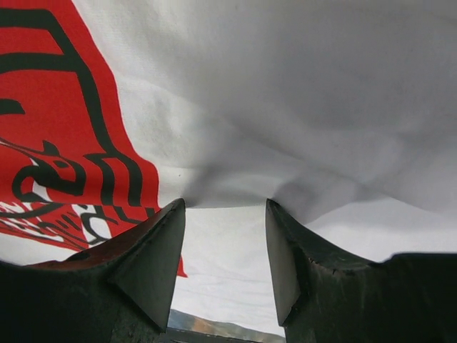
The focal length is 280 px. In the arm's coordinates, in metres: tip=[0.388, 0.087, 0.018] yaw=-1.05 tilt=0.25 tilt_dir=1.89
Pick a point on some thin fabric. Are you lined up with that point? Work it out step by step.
Thin fabric: at (316, 106)
Going straight down, the gripper lands at: (225, 202)
Error right in the image ≈ 0.035 m
Error up in the image ≈ 0.064 m
Image right, in the arm's axes = (cos(yaw), sin(yaw)) = (cos(-1.05), sin(-1.05)) = (0.498, -0.867)
Image up, in the arm's axes = (-sin(yaw), cos(yaw)) = (0.867, 0.498)
Move = error right * image right + error up * image up = 0.035 * (0.498, -0.867) + 0.064 * (0.867, 0.498) = (0.073, 0.002) m
New position = tip + move = (0.388, 0.087) + (0.073, 0.002) = (0.461, 0.089) m
Length of the move = sqrt(0.073^2 + 0.002^2) = 0.073 m
Lined up (within 0.02 m)? 0.073 >= 0.02, so no
